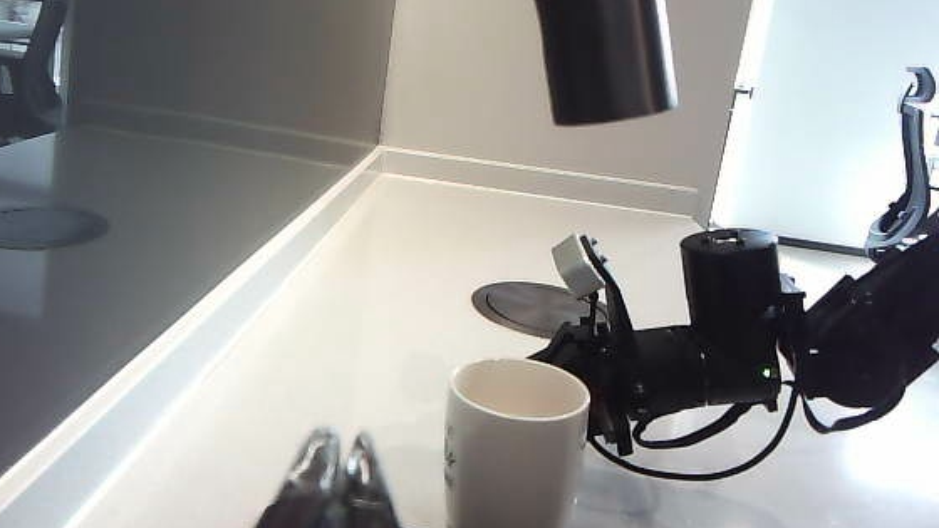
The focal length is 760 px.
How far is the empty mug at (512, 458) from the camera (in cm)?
46.0
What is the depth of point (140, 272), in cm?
54.0
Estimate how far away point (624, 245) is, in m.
1.129
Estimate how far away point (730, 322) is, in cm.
50.9
